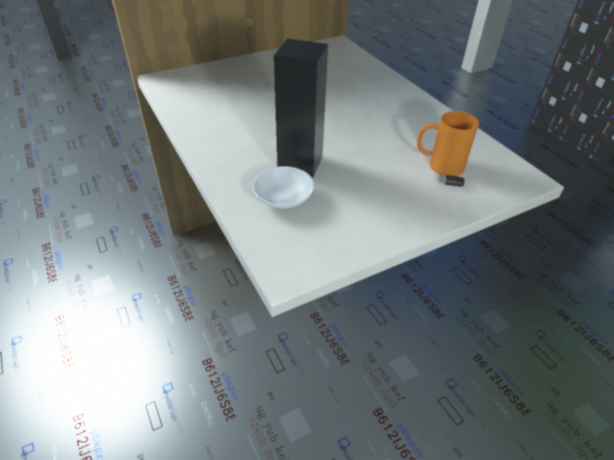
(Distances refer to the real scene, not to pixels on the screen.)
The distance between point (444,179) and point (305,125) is 30cm.
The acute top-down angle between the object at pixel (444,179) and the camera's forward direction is 80 deg.
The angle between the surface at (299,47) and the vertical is 90 deg.
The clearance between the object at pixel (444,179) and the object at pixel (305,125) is 25cm.
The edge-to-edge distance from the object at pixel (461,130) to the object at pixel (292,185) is 24cm.
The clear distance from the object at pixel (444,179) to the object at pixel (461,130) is 1cm.
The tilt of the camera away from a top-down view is 46 deg.
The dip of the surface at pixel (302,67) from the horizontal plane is 90 deg.
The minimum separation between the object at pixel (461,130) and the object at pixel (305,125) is 19cm.
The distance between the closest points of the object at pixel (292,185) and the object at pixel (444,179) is 26cm.
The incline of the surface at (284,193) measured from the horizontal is 0 deg.
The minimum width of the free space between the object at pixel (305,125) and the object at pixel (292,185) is 2cm.
